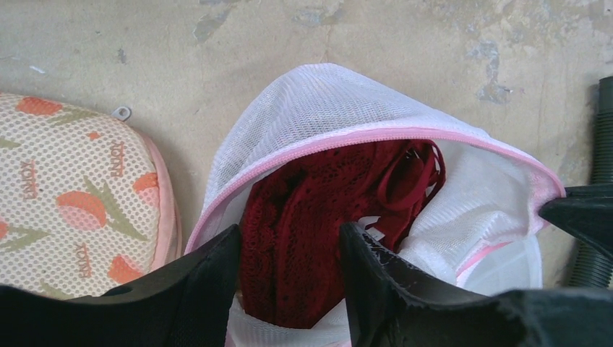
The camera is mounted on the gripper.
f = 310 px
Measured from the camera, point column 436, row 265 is 6.5 inches away.
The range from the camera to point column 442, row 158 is 7.1 inches.
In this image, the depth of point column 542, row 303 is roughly 1.3 inches.
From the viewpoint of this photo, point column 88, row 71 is 8.3 inches away.
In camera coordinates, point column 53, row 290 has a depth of 7.2 inches.
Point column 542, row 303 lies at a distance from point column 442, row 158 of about 6.2 inches.
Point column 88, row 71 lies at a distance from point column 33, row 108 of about 1.8 inches.
